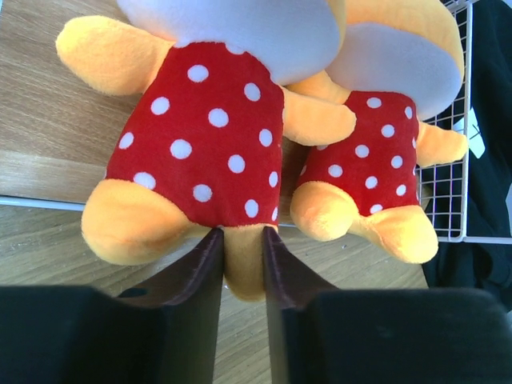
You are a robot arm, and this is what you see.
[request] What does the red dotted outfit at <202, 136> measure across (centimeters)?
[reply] Somewhere near 6.7 centimeters.
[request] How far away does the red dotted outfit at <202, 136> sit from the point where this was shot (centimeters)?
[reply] It's roughly 12.6 centimeters from the lens.
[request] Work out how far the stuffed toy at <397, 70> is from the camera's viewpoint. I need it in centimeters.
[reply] I'd say 18.8 centimeters.
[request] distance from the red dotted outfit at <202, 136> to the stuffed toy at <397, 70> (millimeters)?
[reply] Around 134 millimeters.
